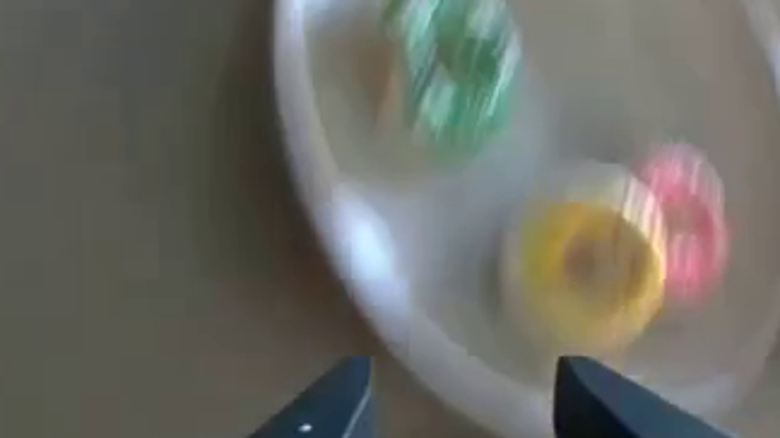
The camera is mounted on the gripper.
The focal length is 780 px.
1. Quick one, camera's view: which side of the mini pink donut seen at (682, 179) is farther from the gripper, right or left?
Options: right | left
right
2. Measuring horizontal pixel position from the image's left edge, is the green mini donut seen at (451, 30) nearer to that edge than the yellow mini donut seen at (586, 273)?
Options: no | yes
yes
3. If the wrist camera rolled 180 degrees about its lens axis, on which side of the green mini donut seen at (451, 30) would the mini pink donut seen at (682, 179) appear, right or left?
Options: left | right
left
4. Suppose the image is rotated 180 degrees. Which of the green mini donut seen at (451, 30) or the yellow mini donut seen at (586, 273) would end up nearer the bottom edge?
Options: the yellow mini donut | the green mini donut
the green mini donut
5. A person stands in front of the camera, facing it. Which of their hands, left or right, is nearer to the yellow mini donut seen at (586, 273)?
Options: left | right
left
